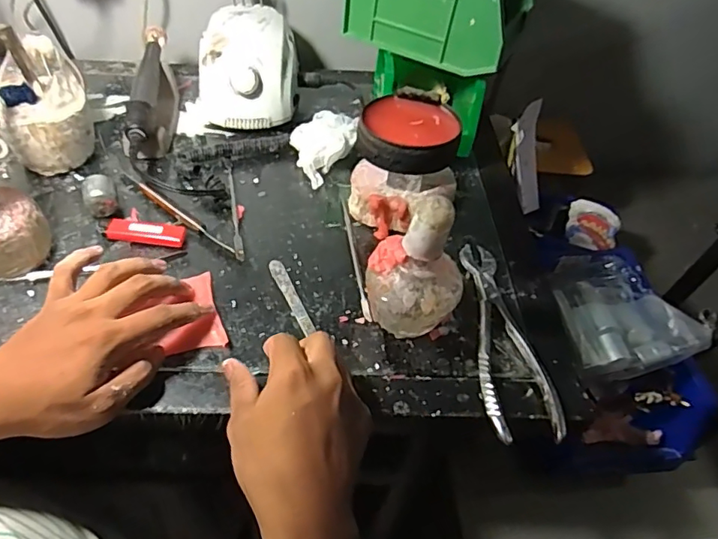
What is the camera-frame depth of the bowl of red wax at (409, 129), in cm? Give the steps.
Edges: (357, 133), (461, 133)
True span parallel to the image plane ≈ 7.7 cm
Apparent span = 461 - 357 = 104 px
Focal length ≈ 530 px
Depth = focal length × true span / apparent span = 530 × 7.7 / 104 = 39.2 cm
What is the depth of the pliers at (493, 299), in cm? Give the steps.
Edges: (463, 245), (556, 443)
True span parallel to the image plane ≈ 18.4 cm
Apparent span = √((556 - 463)² + (443 - 245)²) = 219 px
Depth = focal length × true span / apparent span = 530 × 18.4 / 219 = 44.5 cm
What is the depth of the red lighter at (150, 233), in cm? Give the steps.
Edges: (105, 228), (185, 238)
True span parallel to the image plane ≈ 7.5 cm
Apparent span = √((185 - 105)² + (238 - 228)²) = 81 px
Depth = focal length × true span / apparent span = 530 × 7.5 / 81 = 49.1 cm
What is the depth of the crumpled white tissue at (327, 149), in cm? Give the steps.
Edges: (357, 118), (307, 177)
True span parallel to the image plane ≈ 8.3 cm
Apparent span = √((357 - 307)² + (177 - 118)²) = 77 px
Depth = focal length × true span / apparent span = 530 × 8.3 / 77 = 57.1 cm
